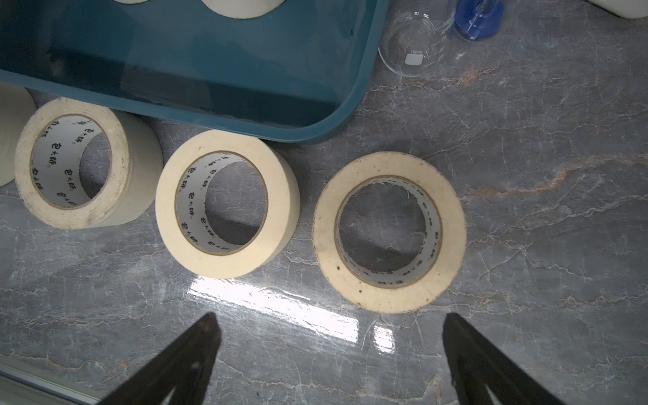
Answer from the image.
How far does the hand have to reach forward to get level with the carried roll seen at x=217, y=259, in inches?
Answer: 3.2
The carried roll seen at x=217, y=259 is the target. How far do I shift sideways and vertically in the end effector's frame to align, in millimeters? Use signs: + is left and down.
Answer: (92, 38)
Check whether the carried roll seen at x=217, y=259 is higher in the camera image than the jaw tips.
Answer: yes
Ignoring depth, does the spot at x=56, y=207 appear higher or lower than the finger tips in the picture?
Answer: higher
